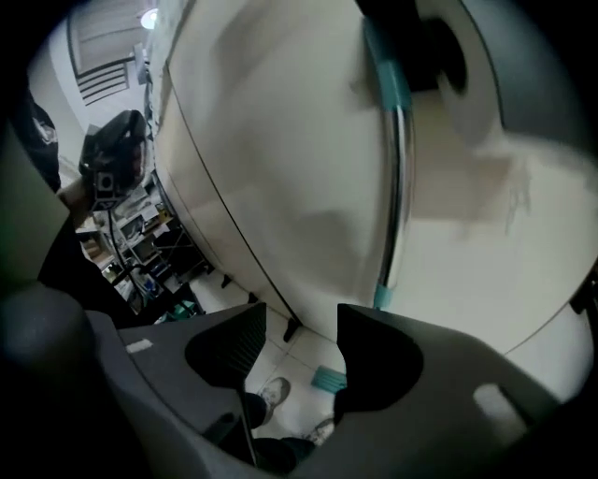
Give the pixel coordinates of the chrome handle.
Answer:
[397, 168]

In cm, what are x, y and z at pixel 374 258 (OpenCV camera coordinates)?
(11.8, 3.3, 20.8)

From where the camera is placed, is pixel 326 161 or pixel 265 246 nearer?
pixel 326 161

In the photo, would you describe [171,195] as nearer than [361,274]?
No

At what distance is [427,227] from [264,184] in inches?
10.51

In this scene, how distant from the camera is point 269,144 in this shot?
19.3cm

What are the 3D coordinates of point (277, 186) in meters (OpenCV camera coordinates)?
(-0.041, -0.092, 0.242)

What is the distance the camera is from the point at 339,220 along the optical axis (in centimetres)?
20.7

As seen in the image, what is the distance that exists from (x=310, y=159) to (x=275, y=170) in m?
0.07

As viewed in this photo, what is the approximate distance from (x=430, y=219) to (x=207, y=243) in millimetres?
1363

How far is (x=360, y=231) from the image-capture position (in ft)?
0.64

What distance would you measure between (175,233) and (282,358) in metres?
1.98

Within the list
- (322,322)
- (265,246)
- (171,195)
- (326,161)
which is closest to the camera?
(326,161)

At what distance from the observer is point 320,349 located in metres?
0.64

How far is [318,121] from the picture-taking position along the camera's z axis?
0.13m

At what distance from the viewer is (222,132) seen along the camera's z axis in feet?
0.76

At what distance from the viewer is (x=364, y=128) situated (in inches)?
4.45

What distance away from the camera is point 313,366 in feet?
1.90
